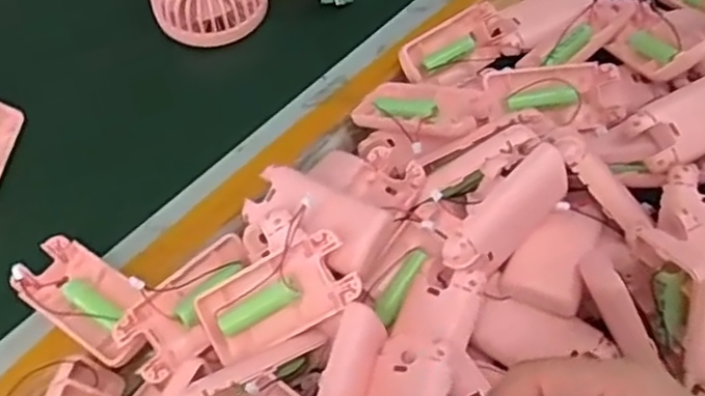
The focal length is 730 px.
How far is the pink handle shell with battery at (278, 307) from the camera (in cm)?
41.1
